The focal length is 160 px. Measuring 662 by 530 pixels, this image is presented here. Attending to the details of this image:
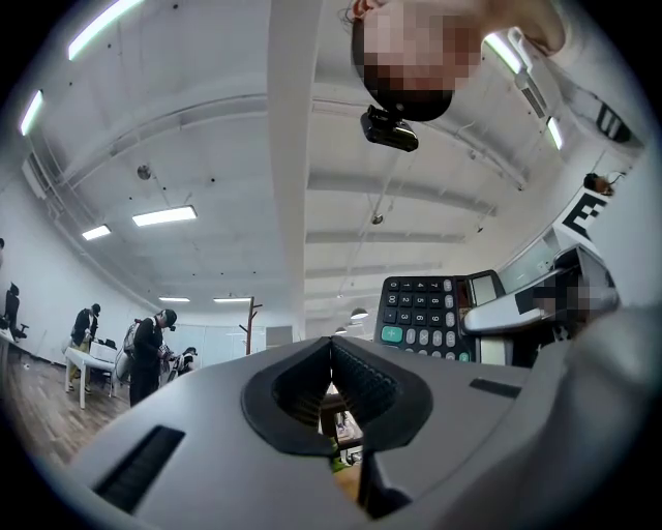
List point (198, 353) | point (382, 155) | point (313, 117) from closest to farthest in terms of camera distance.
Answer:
point (313, 117)
point (382, 155)
point (198, 353)

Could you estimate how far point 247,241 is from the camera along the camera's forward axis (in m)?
3.574

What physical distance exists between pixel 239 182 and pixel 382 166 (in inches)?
98.58

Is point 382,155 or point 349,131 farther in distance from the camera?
point 382,155

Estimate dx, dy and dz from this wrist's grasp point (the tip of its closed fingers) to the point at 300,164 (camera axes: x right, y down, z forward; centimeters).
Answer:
(-18.6, -64.9, 73.7)

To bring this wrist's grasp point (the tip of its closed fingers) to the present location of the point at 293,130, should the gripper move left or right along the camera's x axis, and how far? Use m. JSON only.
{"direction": "left", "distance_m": 0.204}

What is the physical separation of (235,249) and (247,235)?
2.273 ft

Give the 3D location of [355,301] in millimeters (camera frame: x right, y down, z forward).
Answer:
(1129, 1760, 6801)

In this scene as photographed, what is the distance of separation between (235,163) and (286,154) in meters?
2.014

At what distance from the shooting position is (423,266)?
5.781m

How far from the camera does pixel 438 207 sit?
3.413 metres

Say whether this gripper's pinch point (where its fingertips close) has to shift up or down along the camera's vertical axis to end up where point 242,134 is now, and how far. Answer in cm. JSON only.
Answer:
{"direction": "up", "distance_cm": 189.8}

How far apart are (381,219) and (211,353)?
6494 millimetres

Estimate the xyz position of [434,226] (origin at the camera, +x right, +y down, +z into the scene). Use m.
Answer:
(3.085, -1.067, 4.033)

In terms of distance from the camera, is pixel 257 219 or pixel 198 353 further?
pixel 198 353

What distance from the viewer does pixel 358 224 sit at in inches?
146.01

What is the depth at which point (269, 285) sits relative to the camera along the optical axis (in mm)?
5376

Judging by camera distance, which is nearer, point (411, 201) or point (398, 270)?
point (411, 201)

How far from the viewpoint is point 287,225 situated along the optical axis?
48.62 inches

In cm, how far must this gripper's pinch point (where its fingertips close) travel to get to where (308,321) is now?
807.3

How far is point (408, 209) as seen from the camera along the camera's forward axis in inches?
134.46

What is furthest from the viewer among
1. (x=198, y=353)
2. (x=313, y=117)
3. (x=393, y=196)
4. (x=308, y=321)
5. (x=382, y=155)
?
(x=308, y=321)

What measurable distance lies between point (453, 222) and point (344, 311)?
580.2 centimetres

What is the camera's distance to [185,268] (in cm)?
391.4

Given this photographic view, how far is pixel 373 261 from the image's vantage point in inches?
202.88

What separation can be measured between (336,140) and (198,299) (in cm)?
694.4

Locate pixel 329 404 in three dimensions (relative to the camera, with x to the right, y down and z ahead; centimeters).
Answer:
(-0.2, 62.1, 54.4)
